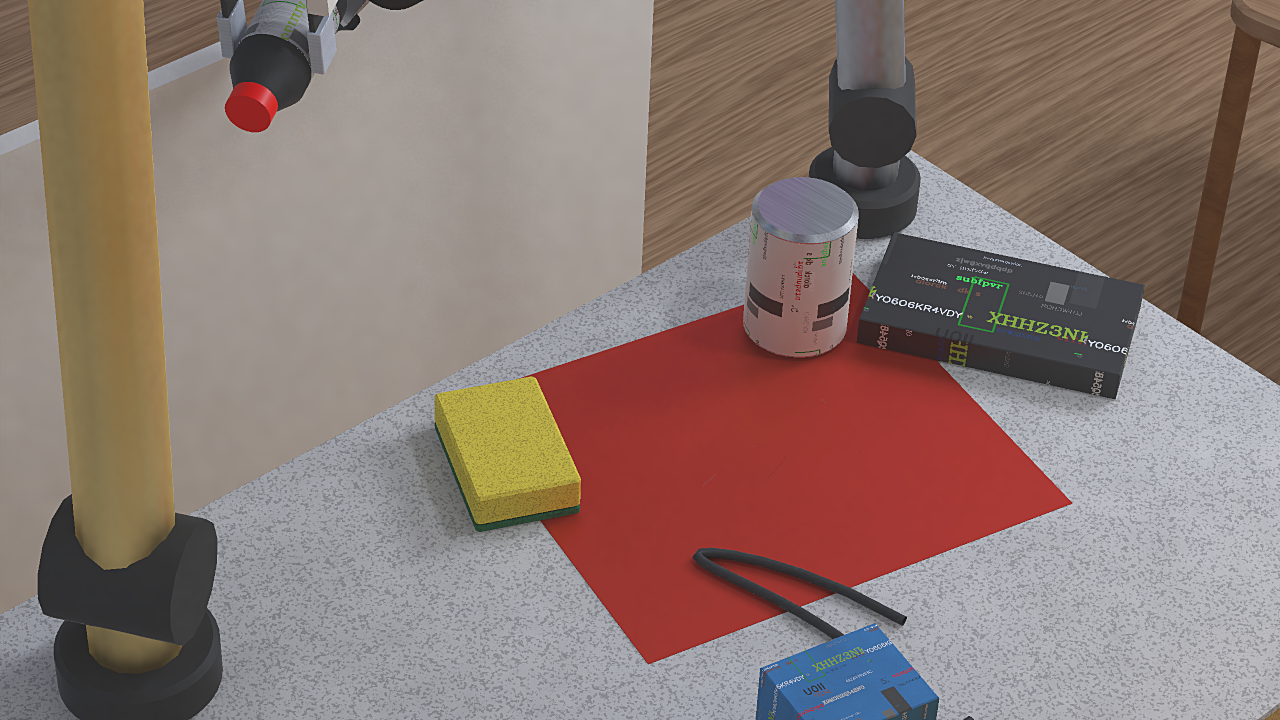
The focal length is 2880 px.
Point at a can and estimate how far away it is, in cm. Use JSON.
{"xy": [800, 267], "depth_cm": 197.6}
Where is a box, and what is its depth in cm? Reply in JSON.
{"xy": [1002, 315], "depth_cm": 204.1}
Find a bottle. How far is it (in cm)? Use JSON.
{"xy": [272, 63], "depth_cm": 177.8}
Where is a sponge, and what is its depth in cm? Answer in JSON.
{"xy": [507, 454], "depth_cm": 190.0}
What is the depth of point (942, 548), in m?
1.891
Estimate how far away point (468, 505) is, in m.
1.898
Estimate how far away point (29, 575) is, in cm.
226.0
